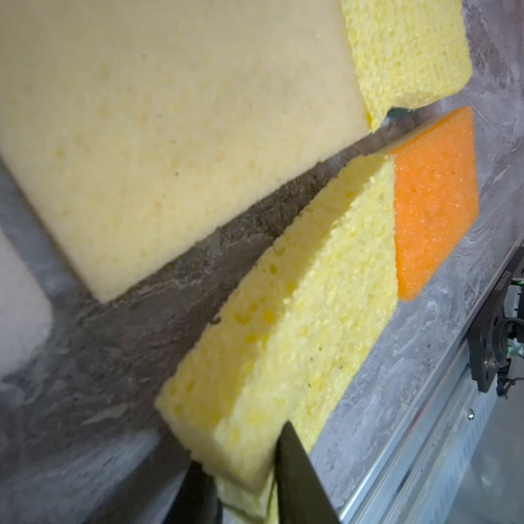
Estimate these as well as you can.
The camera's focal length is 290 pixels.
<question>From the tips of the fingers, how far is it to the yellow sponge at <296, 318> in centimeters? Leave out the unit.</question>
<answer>4.3</answer>
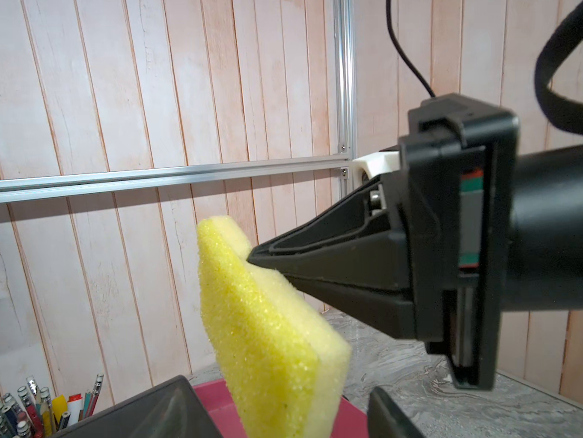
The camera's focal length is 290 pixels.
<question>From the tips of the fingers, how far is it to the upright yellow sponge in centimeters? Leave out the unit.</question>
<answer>1.4</answer>
